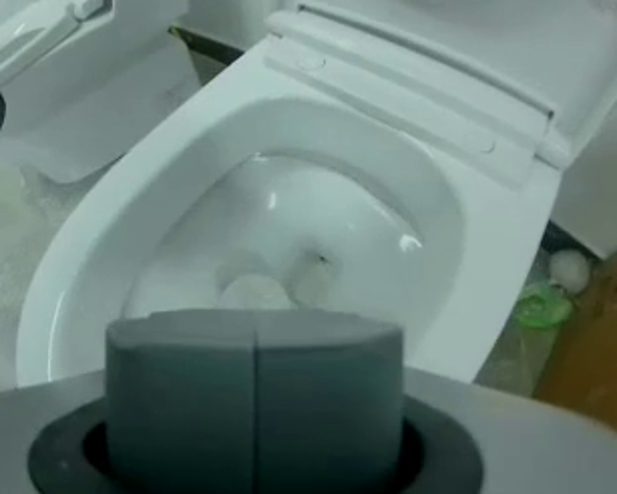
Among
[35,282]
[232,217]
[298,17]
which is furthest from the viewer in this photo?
[232,217]

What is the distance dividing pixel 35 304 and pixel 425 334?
12.01 inches

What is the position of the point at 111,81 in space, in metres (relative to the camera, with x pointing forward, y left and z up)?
(0.615, 0.509, 0.433)

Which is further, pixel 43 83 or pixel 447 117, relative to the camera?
pixel 43 83

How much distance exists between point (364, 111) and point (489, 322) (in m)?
0.220

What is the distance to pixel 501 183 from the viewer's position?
25.8 centimetres

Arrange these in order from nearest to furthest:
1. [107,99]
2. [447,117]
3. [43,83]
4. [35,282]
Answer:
[35,282] < [447,117] < [43,83] < [107,99]

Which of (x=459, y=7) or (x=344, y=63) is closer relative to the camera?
(x=459, y=7)

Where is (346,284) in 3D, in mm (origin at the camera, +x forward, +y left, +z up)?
(462, -58, -56)

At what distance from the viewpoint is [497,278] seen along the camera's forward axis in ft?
0.746

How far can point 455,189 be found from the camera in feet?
0.855

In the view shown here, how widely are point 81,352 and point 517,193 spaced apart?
1.329 ft

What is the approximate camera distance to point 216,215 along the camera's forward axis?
37.0 cm

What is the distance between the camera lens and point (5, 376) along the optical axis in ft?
1.717

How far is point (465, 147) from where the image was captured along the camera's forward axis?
0.857ft

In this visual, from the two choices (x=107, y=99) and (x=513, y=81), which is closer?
(x=513, y=81)

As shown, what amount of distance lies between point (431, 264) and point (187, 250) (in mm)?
274

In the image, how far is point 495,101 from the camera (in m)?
0.256

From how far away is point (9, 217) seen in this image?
2.251 ft

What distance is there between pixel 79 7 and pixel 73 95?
216 millimetres

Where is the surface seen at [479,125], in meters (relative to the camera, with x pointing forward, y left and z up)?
(0.264, -0.167, 0.110)

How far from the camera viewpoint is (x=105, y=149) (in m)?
0.733

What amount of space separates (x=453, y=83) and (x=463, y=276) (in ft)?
0.604
